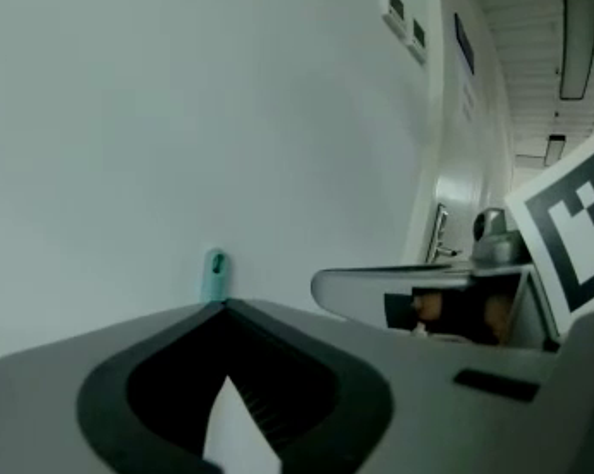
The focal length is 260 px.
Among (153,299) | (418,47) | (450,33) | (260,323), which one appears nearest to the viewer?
(260,323)

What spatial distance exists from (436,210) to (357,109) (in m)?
0.511

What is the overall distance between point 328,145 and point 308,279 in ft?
0.624

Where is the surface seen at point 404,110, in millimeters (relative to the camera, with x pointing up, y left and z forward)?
(245, -233, 497)

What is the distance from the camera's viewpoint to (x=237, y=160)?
249 millimetres

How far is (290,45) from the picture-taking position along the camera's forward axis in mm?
257

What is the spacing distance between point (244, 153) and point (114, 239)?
15.2cm

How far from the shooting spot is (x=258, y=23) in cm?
21.7

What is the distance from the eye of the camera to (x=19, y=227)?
0.415 ft

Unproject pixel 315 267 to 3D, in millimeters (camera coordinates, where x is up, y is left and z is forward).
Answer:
(-43, -26, 391)

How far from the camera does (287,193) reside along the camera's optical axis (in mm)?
312

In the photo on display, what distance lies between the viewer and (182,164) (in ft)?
0.685

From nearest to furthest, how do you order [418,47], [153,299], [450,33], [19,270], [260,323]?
[260,323]
[19,270]
[153,299]
[418,47]
[450,33]

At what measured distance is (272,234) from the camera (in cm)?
31.2

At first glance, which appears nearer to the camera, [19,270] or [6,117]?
[6,117]

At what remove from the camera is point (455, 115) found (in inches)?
30.13

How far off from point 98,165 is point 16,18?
0.140 meters

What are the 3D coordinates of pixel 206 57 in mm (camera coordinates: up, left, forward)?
(166, 78, 192)

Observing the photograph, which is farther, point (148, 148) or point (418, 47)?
point (418, 47)

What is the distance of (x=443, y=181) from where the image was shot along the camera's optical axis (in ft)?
2.462

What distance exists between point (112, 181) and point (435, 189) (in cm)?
67.3

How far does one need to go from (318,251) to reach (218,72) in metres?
0.272

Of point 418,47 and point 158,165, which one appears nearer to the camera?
point 158,165
